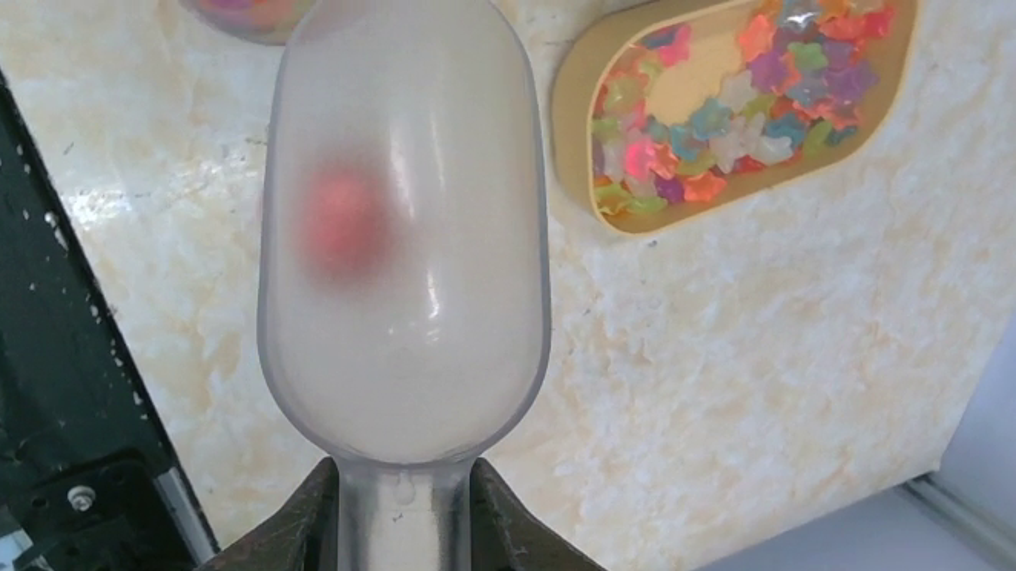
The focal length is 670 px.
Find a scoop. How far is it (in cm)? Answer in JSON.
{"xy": [405, 241], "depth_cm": 11.9}
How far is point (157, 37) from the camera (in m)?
0.26
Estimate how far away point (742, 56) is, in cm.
34.4
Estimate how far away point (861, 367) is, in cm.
55.9
